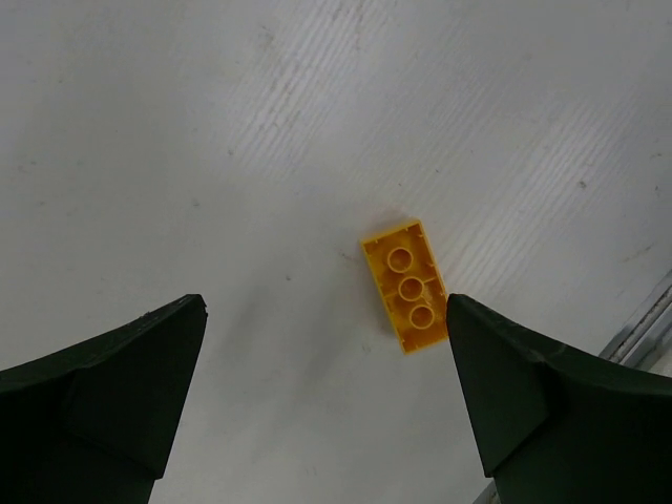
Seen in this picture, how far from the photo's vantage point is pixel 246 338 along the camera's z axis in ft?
0.77

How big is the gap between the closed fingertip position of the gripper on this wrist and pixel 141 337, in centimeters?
6.4

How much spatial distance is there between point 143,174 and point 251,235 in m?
0.07

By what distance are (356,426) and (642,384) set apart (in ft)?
0.66

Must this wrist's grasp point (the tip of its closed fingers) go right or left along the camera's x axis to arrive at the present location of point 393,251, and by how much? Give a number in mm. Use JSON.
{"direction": "right", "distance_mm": 34}

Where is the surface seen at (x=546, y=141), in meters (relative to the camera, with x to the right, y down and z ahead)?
(0.112, -0.063, 0.220)

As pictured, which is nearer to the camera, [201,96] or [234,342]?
[201,96]

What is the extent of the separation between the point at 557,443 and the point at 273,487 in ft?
0.73

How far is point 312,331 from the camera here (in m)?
0.23

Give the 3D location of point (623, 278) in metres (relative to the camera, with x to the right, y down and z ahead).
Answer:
(0.164, 0.012, 0.235)

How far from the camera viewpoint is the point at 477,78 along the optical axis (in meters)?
0.21

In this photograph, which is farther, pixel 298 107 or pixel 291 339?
pixel 291 339

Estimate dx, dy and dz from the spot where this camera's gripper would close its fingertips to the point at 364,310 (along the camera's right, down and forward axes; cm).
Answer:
(2.1, 1.3, 8.4)

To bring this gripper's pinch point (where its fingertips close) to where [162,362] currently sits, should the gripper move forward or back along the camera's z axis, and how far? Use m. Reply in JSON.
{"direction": "back", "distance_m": 0.036}

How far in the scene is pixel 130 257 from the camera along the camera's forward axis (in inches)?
8.88

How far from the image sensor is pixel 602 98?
8.54 inches

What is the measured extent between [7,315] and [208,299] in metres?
0.11

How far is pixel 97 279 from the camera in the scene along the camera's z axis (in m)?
0.23

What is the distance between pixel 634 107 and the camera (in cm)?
21.8

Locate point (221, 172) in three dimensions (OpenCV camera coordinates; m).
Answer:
(-0.063, -0.045, 0.219)

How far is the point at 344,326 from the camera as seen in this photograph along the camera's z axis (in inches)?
9.25

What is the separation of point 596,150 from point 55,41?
0.949 ft

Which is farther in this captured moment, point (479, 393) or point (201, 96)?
point (201, 96)

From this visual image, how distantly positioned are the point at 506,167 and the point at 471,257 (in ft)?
0.17

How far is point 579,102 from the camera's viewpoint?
0.712 feet
